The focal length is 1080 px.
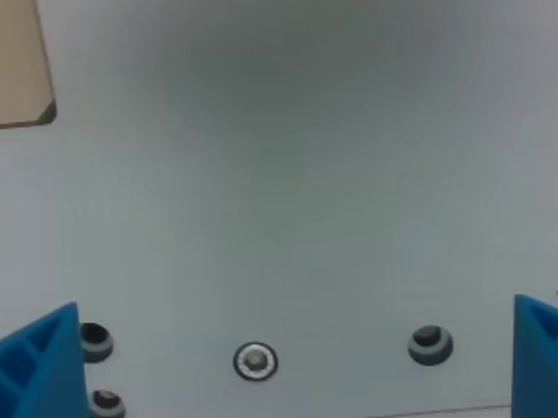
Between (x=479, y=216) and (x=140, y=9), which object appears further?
(x=479, y=216)

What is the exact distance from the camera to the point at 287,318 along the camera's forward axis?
0.422 m

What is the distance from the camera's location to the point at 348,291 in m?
0.418

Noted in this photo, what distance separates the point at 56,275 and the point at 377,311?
0.409 feet

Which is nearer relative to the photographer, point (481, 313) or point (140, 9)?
point (140, 9)

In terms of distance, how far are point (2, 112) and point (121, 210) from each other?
5.5cm

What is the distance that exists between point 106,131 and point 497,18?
5.72 inches

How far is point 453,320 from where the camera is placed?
422 millimetres

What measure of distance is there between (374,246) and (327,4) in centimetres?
9.3

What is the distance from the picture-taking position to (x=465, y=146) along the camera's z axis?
399mm

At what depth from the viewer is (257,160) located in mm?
400

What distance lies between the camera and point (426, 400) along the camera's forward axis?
1.424 feet

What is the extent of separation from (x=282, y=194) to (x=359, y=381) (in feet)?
0.279

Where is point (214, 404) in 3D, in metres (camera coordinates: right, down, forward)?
(-0.026, 0.079, 0.434)

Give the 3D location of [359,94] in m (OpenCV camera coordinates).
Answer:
(0.029, -0.041, 0.392)

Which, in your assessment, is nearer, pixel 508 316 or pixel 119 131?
pixel 119 131

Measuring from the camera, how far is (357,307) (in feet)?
1.380

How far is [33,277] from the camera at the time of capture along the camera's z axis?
41.6 centimetres

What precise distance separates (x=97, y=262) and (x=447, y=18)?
0.519 ft

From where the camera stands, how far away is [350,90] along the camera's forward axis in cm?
39.1

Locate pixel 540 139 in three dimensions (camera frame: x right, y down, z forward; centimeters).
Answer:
(9.6, -2.6, 39.8)
